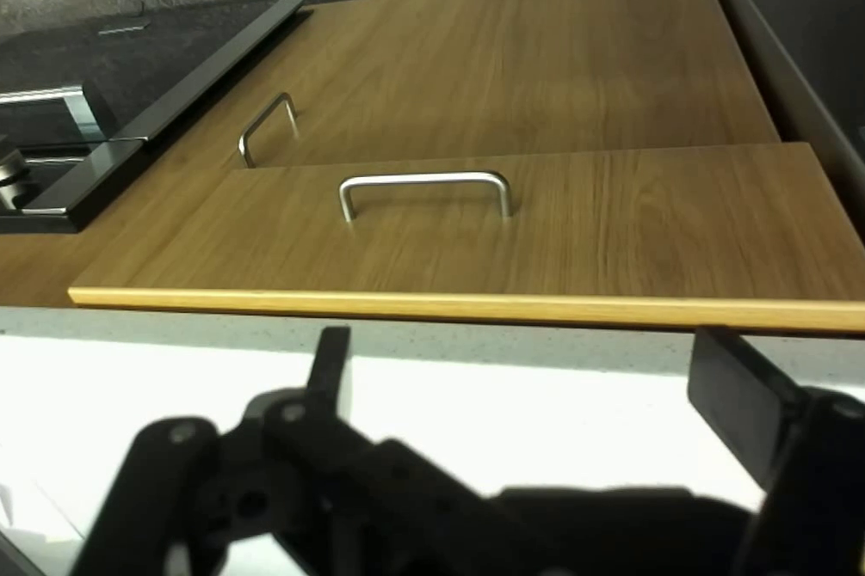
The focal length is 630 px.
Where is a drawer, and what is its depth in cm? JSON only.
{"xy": [688, 237], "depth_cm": 33.4}
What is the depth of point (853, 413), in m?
0.11
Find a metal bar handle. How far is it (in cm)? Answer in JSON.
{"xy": [488, 177], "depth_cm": 37.6}
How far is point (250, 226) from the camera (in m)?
0.43
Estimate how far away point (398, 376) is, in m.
0.32
